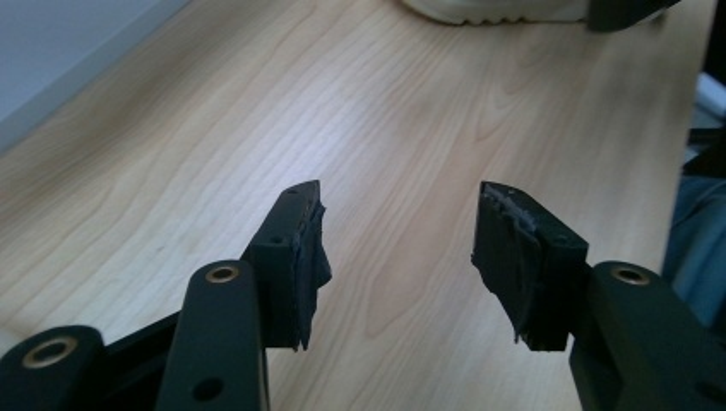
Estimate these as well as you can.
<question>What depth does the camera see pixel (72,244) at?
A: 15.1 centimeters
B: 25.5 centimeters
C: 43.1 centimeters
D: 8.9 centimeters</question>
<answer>A</answer>
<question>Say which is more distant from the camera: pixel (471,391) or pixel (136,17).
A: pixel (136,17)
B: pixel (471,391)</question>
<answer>A</answer>
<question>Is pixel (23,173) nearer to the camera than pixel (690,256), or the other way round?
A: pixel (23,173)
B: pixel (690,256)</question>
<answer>A</answer>
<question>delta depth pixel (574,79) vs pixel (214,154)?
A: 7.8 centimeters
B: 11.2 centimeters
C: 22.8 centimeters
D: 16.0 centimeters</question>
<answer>A</answer>
